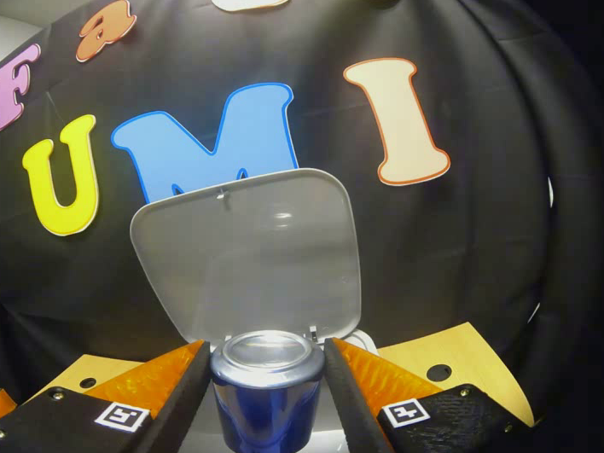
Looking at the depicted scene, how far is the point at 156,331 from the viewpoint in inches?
19.58

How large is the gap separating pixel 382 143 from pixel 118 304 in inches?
26.01

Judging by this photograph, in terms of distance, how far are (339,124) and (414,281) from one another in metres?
0.375

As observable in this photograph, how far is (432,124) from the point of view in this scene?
1.509 ft

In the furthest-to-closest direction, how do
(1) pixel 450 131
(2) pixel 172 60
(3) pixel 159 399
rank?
1. (1) pixel 450 131
2. (2) pixel 172 60
3. (3) pixel 159 399

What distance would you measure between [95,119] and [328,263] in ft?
1.810

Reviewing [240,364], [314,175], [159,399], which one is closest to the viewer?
[159,399]

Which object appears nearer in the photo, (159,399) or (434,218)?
(159,399)

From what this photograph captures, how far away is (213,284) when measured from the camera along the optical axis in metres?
0.232

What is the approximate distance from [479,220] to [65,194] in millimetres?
897

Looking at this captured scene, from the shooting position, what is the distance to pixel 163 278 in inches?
8.83

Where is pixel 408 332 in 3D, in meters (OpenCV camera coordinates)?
(0.249, 0.268, 0.549)

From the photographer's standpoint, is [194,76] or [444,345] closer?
[194,76]

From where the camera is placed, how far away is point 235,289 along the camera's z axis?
23.5 centimetres

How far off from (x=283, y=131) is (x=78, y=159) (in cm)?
43.6

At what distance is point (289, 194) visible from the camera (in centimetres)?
21.3

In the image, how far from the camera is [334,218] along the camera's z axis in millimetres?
225

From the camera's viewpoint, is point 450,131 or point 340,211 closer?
point 340,211

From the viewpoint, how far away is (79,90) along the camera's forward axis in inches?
14.94

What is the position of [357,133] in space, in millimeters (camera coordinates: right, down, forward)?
(104, -188, 460)

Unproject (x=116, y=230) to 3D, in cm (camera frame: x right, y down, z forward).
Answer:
(-36.4, 0.9, 45.1)

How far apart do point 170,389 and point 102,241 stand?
51.2cm

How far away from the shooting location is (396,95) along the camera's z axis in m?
0.448
